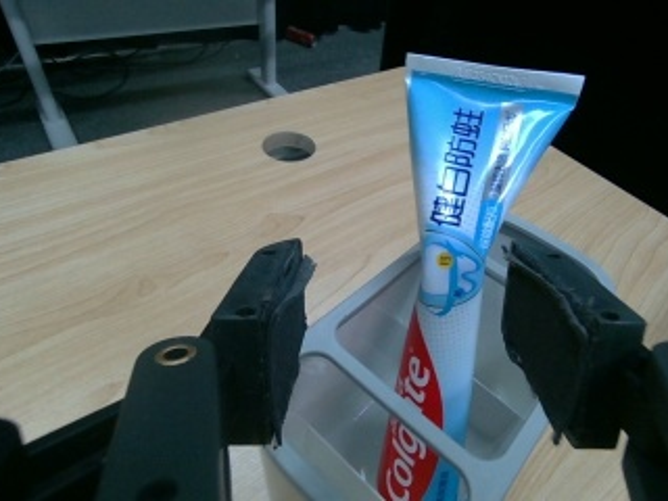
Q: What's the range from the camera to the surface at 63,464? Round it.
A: About 0.06 meters.
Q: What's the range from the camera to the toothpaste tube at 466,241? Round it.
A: About 0.15 meters.
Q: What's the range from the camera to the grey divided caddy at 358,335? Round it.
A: About 0.17 meters.
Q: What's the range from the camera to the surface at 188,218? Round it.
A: About 0.35 meters.
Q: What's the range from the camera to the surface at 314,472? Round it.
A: About 0.12 meters.
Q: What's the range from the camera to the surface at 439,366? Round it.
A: About 0.16 meters.
